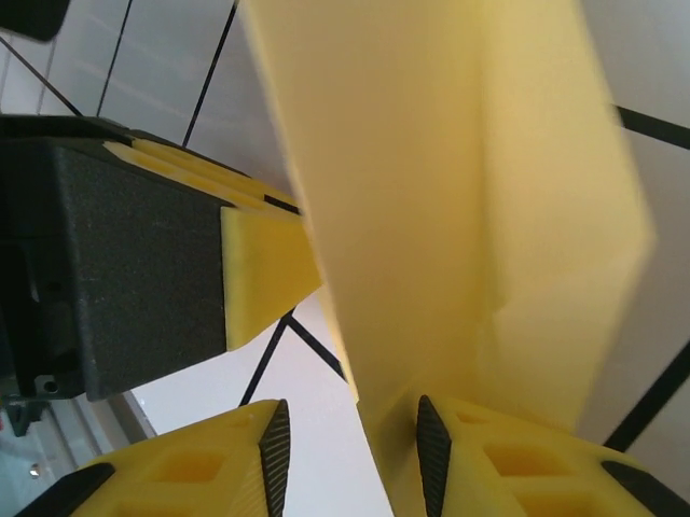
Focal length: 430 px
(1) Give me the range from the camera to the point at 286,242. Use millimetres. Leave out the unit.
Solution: 107
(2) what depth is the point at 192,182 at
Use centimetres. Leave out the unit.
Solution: 9.9
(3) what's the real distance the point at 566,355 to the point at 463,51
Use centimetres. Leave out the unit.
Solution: 8.3
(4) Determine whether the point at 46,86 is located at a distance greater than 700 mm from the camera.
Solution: No.
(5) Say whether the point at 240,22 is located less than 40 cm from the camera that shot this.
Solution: Yes.
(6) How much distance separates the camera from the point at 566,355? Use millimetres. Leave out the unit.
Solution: 102
